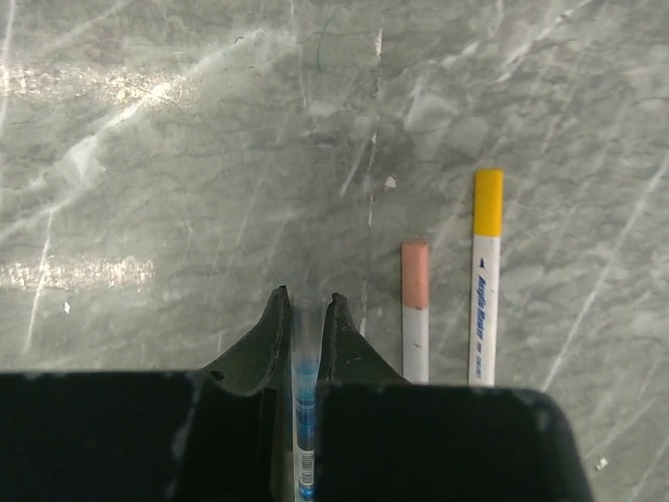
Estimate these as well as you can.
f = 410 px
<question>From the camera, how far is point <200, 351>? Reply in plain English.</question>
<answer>Along the camera's viewing axis, point <200, 351> is 7.1 inches out.</answer>
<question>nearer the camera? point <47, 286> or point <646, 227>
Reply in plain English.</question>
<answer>The nearer to the camera, of point <47, 286> and point <646, 227>, is point <47, 286>.</answer>
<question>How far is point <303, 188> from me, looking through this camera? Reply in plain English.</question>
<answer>From the viewpoint of this photo, point <303, 188> is 6.8 inches away.</answer>
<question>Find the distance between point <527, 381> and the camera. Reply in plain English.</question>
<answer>The distance from the camera to point <527, 381> is 9.2 inches.</answer>
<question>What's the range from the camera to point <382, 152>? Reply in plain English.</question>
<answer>The z-distance from the camera to point <382, 152> is 7.0 inches.</answer>
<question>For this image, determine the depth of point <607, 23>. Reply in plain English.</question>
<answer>The camera is separated from point <607, 23> by 7.3 inches.</answer>
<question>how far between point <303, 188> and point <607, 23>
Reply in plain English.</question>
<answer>Point <607, 23> lies at a distance from point <303, 188> of about 6.3 inches.</answer>
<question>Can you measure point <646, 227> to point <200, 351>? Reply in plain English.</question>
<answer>From point <646, 227> to point <200, 351> it is 9.6 inches.</answer>
